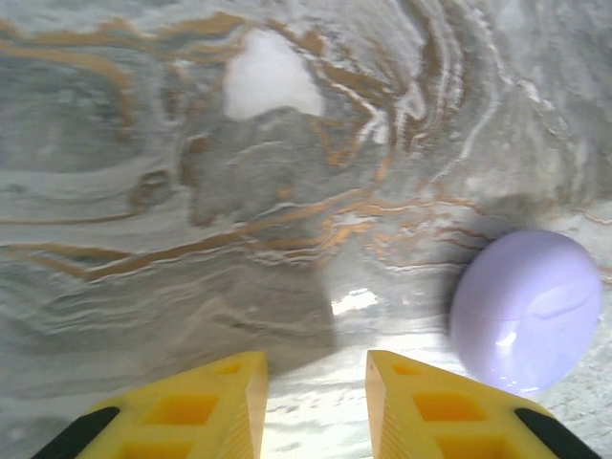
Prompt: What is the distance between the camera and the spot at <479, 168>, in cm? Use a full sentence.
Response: The z-distance from the camera to the spot at <479, 168> is 10.6 cm.

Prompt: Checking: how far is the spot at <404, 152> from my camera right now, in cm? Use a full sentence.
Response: The range from the camera to the spot at <404, 152> is 9.5 cm.

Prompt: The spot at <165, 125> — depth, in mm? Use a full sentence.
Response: The spot at <165, 125> sits 73 mm from the camera.

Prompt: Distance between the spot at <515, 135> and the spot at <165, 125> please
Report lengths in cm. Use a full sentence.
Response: distance from the spot at <515, 135> to the spot at <165, 125> is roughly 9.5 cm

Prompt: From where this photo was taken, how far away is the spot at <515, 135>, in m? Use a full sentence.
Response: Relative to the camera, the spot at <515, 135> sits at a depth of 0.108 m.

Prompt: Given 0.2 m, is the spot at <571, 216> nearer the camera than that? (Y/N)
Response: Y

